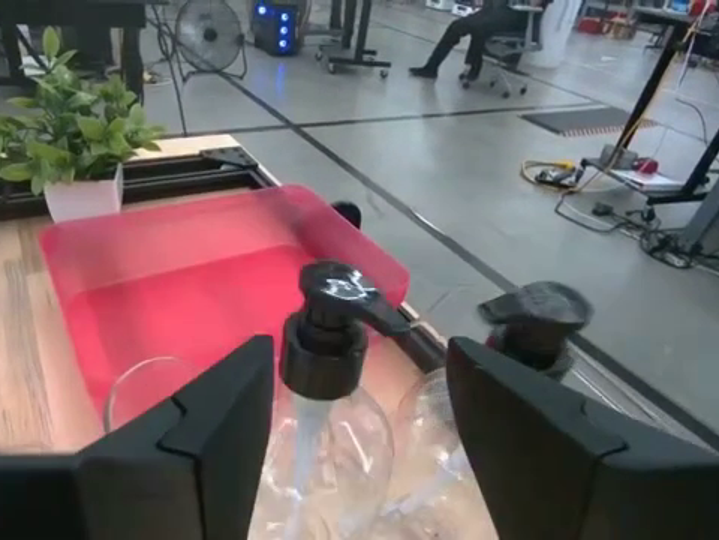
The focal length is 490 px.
Which half of the frame is the better place to drop a tool that must not touch the plant, left or right?
Right.
Suppose a robot must pull the plant, not push it, so it ends up further off-centre in the image. Which side of the plant should the gripper hold, left or right?
Left.
